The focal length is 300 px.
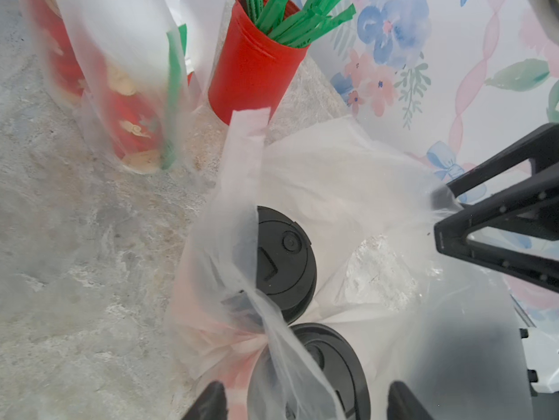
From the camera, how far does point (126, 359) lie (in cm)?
30.7

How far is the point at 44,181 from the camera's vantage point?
0.35 metres

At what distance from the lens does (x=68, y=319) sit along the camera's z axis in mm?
304

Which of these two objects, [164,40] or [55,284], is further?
[55,284]

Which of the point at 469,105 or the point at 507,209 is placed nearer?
the point at 507,209

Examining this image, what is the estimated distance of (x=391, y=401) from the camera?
3.35 inches

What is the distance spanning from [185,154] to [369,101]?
0.45 m

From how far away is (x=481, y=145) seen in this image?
546mm

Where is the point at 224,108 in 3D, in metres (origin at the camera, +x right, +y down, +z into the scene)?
(-0.079, -0.140, 0.468)

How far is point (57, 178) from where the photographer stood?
35.4 centimetres

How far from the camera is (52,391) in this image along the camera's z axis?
27.7 cm

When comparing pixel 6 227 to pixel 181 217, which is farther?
pixel 181 217

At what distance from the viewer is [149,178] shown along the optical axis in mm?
397

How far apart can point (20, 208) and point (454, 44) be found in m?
0.66

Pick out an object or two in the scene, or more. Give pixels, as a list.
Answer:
- slack bag handle (283, 367)

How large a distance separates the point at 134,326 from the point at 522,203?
1.127ft

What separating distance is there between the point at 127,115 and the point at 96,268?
0.15 m

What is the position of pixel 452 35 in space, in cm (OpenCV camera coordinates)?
(30.9, -28.9, 51.4)
